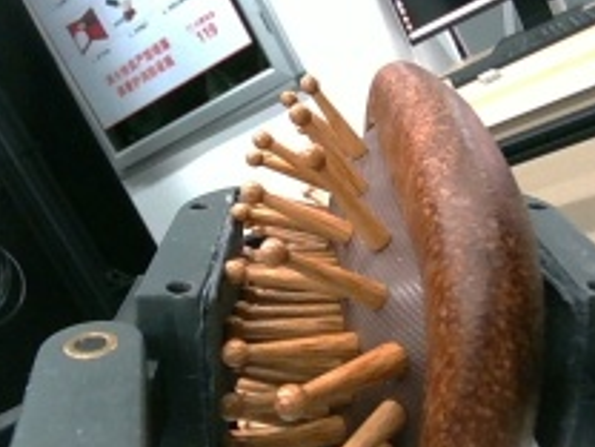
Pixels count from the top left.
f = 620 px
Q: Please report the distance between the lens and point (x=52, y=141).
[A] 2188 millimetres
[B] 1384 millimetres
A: B
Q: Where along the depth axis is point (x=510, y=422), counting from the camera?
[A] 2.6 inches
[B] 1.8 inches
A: A
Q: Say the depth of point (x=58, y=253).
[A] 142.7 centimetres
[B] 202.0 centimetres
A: A
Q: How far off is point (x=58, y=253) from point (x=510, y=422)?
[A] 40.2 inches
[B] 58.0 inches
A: B
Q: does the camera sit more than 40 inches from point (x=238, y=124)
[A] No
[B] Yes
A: B
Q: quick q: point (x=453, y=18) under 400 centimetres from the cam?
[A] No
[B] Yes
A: B
